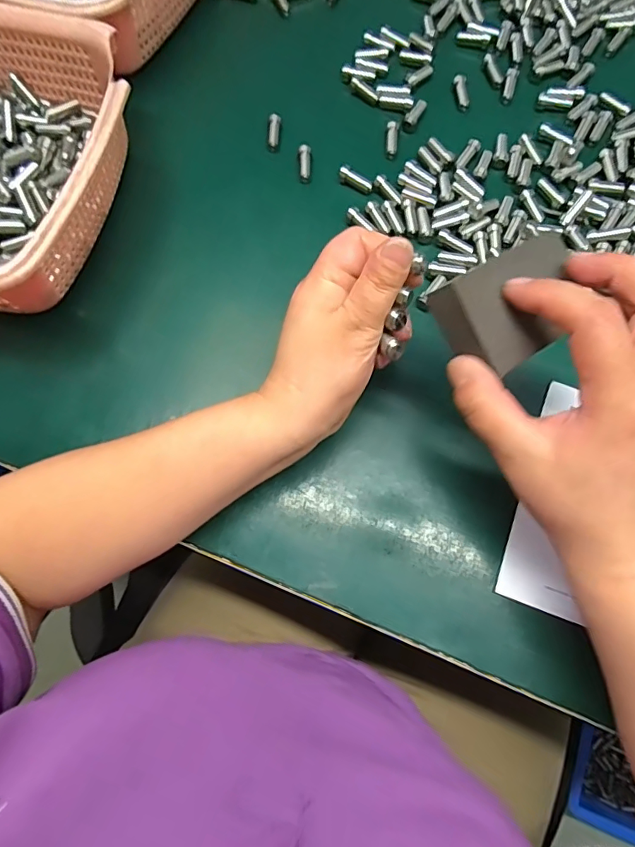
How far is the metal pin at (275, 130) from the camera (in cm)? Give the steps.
Endpoints: (275, 113), (272, 151)
Actual size ≈ 3.0 cm
Size in the image = sqrt((275 - 272)^2 + (151 - 113)^2) = 38 px
Focal length ≈ 500 px
Distance = focal length * actual size / size in the image = 500 * 3.0 / 38 = 39.5 cm
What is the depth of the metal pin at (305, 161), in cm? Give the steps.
Endpoints: (305, 143), (305, 183)
Actual size ≈ 3.0 cm
Size in the image = 183 - 143 = 40 px
Distance = focal length * actual size / size in the image = 500 * 3.0 / 40 = 37.5 cm
